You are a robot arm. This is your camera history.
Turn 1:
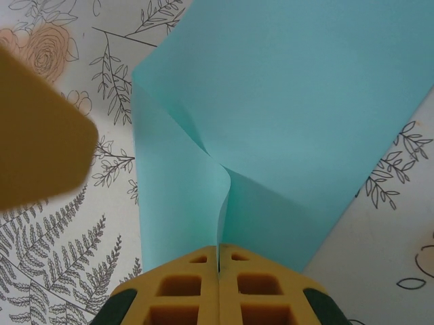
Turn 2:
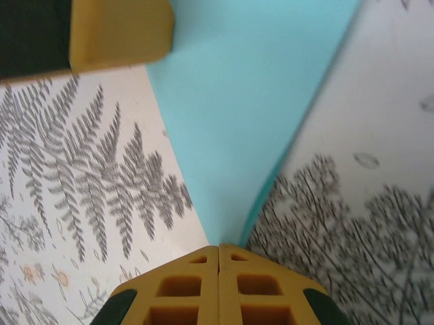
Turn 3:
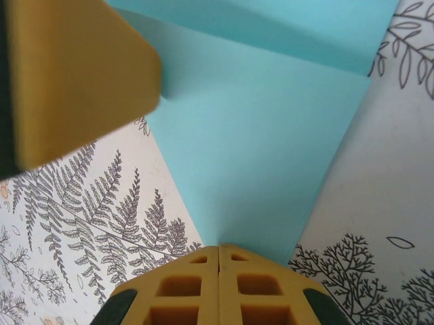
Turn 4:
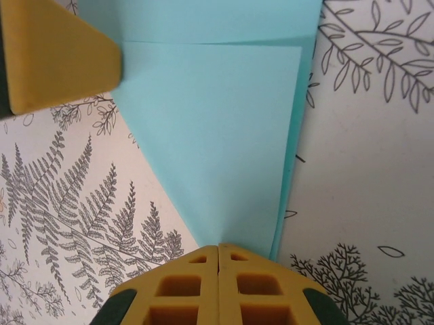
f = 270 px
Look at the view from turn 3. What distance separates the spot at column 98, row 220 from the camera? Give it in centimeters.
13cm

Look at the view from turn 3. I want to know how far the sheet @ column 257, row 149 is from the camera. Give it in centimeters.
8cm

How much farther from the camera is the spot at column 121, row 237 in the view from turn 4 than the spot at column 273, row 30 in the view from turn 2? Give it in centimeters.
5cm

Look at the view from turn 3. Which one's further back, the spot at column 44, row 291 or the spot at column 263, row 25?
the spot at column 44, row 291

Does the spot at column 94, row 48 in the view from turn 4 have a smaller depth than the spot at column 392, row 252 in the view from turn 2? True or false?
false

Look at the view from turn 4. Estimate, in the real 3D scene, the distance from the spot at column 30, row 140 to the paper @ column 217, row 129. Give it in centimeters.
12cm

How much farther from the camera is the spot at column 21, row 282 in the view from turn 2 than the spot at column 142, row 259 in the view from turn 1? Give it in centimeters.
8cm

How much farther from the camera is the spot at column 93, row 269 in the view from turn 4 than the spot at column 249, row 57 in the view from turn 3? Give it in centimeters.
6cm

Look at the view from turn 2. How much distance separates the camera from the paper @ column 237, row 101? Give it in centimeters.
8cm

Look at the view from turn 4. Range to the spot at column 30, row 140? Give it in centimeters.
14cm

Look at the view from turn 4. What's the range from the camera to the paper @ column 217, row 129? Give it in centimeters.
9cm

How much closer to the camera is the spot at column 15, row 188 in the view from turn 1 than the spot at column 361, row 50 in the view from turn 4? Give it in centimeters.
2cm

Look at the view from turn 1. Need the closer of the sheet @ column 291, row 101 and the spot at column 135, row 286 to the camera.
the spot at column 135, row 286

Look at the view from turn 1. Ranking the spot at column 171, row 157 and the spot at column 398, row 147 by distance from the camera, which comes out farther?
the spot at column 171, row 157

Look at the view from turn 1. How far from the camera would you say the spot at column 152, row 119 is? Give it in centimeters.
12cm

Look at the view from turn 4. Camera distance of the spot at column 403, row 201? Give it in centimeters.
7cm

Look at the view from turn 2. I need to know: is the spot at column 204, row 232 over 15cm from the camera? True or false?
false

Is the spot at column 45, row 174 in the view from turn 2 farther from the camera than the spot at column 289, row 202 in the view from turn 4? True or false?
true

